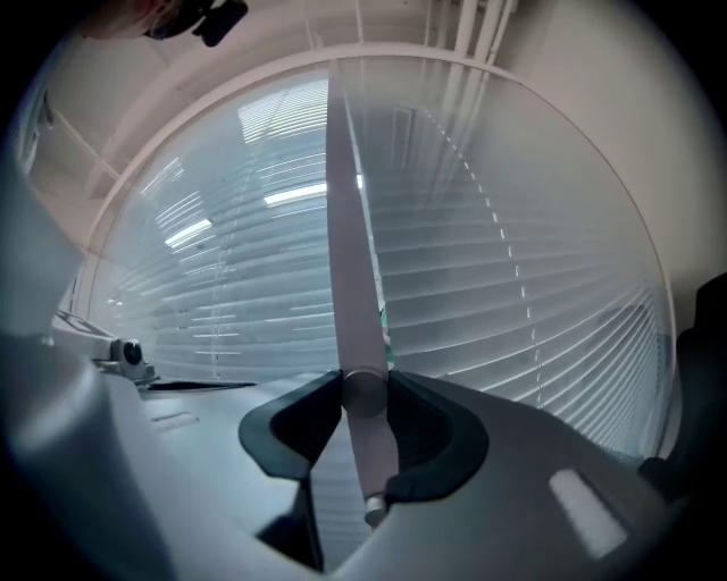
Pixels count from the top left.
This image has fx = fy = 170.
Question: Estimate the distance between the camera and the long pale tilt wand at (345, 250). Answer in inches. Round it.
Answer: About 5 inches

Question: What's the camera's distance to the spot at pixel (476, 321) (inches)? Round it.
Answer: About 5 inches

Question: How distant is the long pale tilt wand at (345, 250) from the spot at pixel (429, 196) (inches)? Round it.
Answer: About 5 inches

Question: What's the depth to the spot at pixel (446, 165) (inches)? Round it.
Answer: About 7 inches

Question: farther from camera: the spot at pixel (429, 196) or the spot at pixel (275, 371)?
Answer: The spot at pixel (429, 196)

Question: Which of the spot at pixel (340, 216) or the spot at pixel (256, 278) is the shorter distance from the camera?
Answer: The spot at pixel (340, 216)

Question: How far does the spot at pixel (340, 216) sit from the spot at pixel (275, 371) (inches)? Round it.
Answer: About 6 inches

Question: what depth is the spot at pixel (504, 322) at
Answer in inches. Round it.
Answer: About 5 inches

